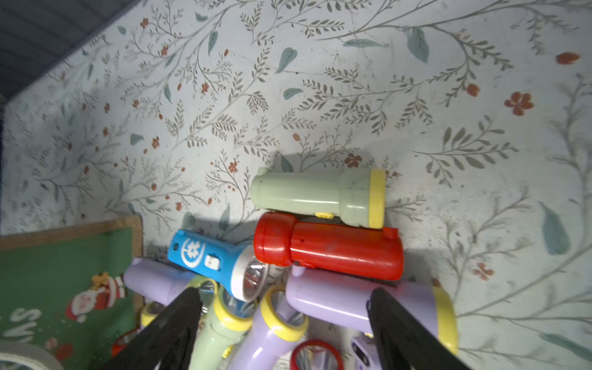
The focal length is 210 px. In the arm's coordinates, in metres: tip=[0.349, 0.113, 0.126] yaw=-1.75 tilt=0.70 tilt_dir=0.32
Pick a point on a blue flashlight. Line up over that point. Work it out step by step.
Blue flashlight: pixel (225, 262)
Going straight down, the gripper lands at: (325, 262)
Gap right in the image ≈ -0.093 m
Gap up in the image ≈ -0.007 m
Image right, in the arm's axes = (cos(yaw), sin(yaw)) = (cos(-1.75), sin(-1.75)) = (-0.178, -0.984)
Image up, in the arm's axes = (-sin(yaw), cos(yaw)) = (0.984, -0.178)
Move = gap right · image right + gap up · image up = -0.093 · (-0.178, -0.984) + (-0.007) · (0.984, -0.178) = (0.010, 0.093) m
Goal = tip + move = (0.349, 0.113) + (0.010, 0.093) = (0.359, 0.206) m
Distance to move = √(0.010² + 0.093²) = 0.094 m
Lined up before the move (within 0.02 m)? 0.094 ≥ 0.02, so no
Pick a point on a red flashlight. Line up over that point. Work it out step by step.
Red flashlight: pixel (356, 251)
Going straight down, the gripper lands at: (325, 262)
Gap right in the image ≈ 0.025 m
Gap up in the image ≈ 0.010 m
Image right, in the arm's axes = (cos(yaw), sin(yaw)) = (cos(-1.75), sin(-1.75)) = (-0.178, -0.984)
Image up, in the arm's axes = (-sin(yaw), cos(yaw)) = (0.984, -0.178)
Move = gap right · image right + gap up · image up = 0.025 · (-0.178, -0.984) + 0.010 · (0.984, -0.178) = (0.005, -0.026) m
Goal = tip + move = (0.349, 0.113) + (0.005, -0.026) = (0.354, 0.087) m
Distance to move = √(0.005² + (-0.026)²) = 0.026 m
Lined up before the move (within 0.02 m)? 0.026 ≥ 0.02, so no
